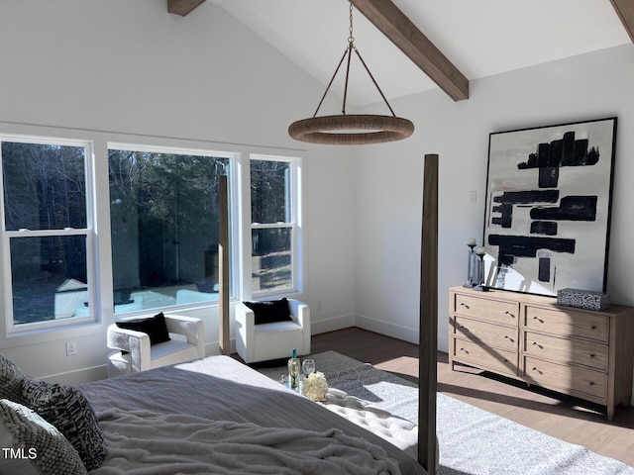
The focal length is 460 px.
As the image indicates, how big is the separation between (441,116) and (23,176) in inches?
158

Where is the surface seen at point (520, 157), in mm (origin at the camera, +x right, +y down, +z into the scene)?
(1854, -726, 4203)

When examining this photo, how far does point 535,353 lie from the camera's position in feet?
12.4

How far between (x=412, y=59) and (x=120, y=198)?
9.94 ft

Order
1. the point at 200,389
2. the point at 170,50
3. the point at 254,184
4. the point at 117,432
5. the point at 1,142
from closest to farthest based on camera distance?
1. the point at 117,432
2. the point at 200,389
3. the point at 1,142
4. the point at 170,50
5. the point at 254,184

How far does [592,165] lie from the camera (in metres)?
3.74

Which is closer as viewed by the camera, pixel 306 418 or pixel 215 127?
pixel 306 418

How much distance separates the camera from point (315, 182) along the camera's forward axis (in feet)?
18.5

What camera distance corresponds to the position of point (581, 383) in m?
3.50

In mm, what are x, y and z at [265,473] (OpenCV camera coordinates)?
(-185, 856, 1673)

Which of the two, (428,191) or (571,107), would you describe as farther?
(571,107)

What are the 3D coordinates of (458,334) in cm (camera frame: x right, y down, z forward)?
(133, 92, 436)

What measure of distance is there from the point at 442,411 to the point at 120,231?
322 centimetres

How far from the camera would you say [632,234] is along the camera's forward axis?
3.58 metres

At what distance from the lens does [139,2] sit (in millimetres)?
4211

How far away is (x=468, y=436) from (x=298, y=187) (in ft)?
11.0

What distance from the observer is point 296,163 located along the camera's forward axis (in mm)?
5555

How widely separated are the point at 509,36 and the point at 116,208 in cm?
381

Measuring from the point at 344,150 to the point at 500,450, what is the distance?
3960 millimetres

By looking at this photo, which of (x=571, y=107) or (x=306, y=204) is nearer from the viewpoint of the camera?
(x=571, y=107)

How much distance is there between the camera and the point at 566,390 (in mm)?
3592

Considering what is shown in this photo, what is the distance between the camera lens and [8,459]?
136cm

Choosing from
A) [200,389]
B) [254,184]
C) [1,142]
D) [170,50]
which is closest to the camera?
[200,389]
